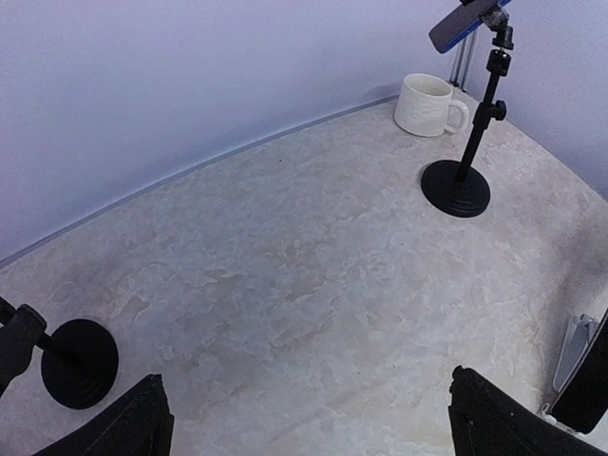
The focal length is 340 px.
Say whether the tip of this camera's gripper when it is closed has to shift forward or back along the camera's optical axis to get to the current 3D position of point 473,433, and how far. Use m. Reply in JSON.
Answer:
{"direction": "back", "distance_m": 0.017}

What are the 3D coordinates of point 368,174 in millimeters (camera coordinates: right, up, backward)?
(96, 83, -502)

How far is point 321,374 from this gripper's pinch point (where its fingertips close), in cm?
24.5

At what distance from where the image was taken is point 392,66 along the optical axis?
24.86 inches

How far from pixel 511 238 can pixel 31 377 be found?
67.7 cm

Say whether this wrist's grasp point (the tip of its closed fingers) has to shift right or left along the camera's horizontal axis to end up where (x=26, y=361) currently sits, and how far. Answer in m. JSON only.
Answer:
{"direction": "left", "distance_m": 0.204}

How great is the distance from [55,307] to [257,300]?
289 mm

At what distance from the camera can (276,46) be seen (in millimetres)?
478

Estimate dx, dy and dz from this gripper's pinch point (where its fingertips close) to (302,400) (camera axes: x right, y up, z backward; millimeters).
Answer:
(-4, -119, -208)

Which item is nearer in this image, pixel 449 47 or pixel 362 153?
pixel 449 47

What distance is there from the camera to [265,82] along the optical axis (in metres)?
0.518

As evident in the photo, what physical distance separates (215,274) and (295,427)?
204 millimetres

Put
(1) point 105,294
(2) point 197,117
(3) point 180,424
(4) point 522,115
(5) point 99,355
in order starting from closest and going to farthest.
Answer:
(3) point 180,424 < (5) point 99,355 < (1) point 105,294 < (2) point 197,117 < (4) point 522,115

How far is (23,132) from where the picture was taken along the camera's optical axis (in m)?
0.340

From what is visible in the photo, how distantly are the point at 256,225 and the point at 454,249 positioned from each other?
10.40 inches

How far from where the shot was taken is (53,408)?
276 millimetres

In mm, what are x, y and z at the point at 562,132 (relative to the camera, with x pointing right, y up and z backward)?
(569, 212, -567)

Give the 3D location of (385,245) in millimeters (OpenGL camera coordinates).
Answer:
(102, -21, -418)

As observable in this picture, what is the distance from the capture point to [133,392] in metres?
0.078

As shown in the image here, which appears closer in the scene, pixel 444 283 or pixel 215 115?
pixel 444 283

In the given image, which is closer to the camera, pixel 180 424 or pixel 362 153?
pixel 180 424

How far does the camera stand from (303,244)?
422 millimetres

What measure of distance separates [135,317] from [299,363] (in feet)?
0.665

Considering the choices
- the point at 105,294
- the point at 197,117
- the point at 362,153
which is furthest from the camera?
the point at 362,153

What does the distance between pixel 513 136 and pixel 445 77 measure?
26.6cm

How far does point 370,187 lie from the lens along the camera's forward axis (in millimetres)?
485

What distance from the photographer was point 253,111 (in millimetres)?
546
